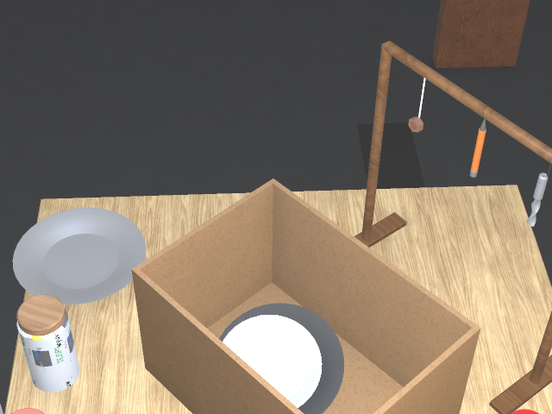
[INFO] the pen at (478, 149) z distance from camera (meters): 1.30
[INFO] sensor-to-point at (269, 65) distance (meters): 3.53
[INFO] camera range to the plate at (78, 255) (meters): 1.60
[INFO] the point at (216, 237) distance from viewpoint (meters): 1.38
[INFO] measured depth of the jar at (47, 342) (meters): 1.33
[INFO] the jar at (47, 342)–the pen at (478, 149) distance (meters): 0.64
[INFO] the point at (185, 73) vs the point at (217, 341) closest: point at (217, 341)
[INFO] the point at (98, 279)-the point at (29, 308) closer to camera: point at (29, 308)
